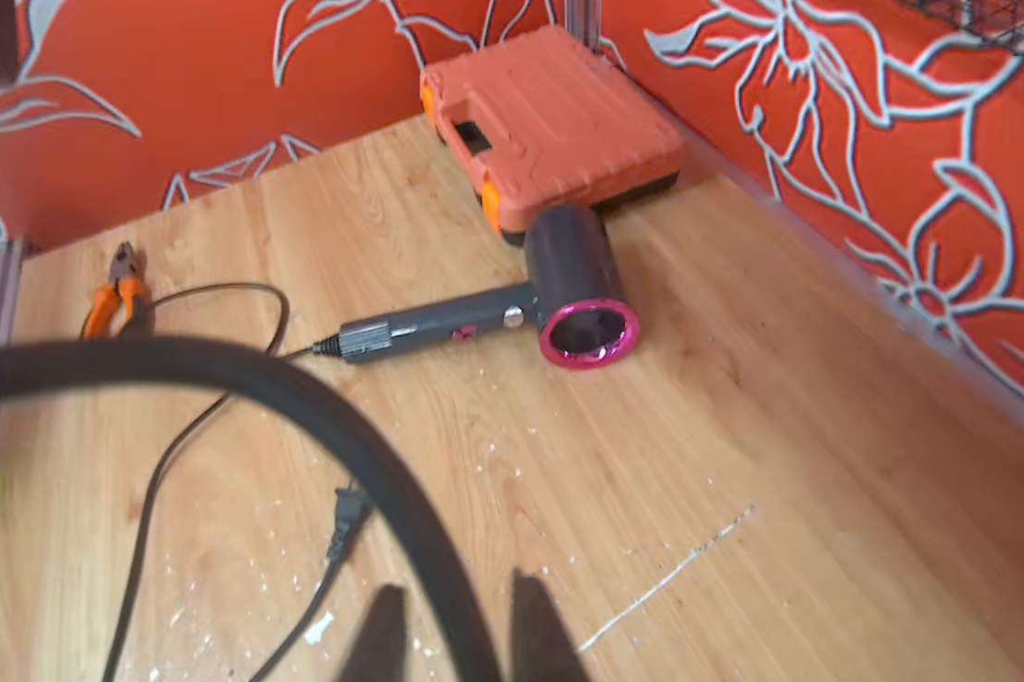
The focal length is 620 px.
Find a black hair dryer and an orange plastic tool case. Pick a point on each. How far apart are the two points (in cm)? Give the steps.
Black hair dryer: pixel (568, 297), depth ≈ 45.5 cm
Orange plastic tool case: pixel (550, 129), depth ≈ 61.6 cm
Offset in the image plane ≈ 14.8 cm
Depth offset = 61.6 - 45.5 = 16.1 cm
Distance = sqrt(offset in the image plane^2 + depth offset^2) = sqrt(14.8^2 + 16.1^2) = 21.9 cm
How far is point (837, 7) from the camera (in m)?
0.486
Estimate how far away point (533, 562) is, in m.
0.402
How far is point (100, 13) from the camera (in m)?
0.614
